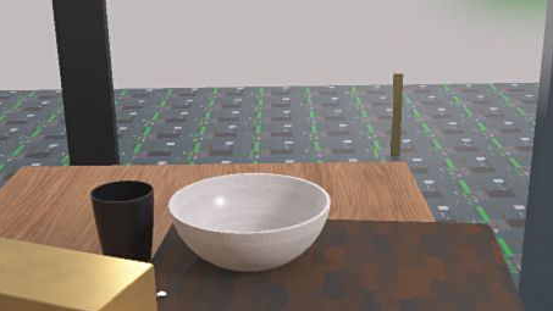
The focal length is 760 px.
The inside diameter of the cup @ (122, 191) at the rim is 6 centimeters.
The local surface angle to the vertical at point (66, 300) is 88 deg.
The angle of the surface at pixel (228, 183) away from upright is 12 deg.
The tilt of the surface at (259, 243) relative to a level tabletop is 75 deg.
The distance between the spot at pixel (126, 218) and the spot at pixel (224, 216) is 12 centimeters.
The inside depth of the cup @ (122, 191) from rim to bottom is 7 centimeters.
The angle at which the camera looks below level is 18 deg.
